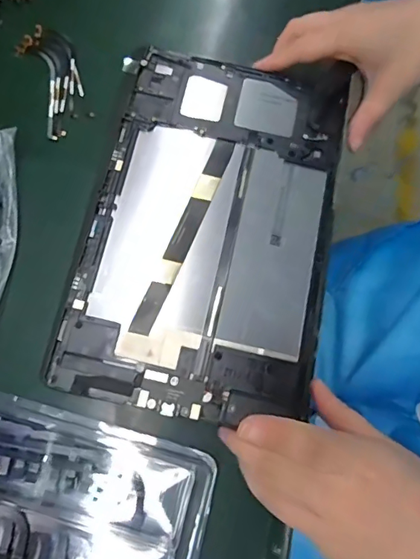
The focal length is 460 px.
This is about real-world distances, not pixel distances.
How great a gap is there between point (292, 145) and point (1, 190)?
0.656 ft

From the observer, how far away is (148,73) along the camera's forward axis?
31.6cm

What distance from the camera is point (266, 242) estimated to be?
297 mm

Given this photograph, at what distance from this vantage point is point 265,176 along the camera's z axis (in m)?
0.307

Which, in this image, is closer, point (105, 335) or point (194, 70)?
point (105, 335)

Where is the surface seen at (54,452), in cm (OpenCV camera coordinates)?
(-9.0, 9.9, 27.6)

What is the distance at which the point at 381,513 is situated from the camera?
0.739 ft

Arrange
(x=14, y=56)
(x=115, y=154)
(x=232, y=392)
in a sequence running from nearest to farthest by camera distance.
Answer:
(x=232, y=392) → (x=115, y=154) → (x=14, y=56)

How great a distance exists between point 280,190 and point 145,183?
0.115 m

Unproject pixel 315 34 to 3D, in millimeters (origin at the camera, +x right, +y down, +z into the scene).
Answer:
(72, -168, 304)

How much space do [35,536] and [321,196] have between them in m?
0.263

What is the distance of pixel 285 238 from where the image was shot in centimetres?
29.8

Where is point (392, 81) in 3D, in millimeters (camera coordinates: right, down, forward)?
(123, -133, 300)

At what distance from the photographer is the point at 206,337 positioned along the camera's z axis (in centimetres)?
28.0

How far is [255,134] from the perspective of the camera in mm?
310

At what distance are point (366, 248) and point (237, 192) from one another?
0.206m

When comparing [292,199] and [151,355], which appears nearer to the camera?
[151,355]

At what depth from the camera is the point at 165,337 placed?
0.919 feet

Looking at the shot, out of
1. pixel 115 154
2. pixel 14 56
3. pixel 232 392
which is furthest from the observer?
pixel 14 56

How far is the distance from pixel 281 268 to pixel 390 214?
0.920m

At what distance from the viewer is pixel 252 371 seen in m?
0.277

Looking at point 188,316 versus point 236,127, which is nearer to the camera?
point 188,316

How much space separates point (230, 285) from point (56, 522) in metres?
0.164
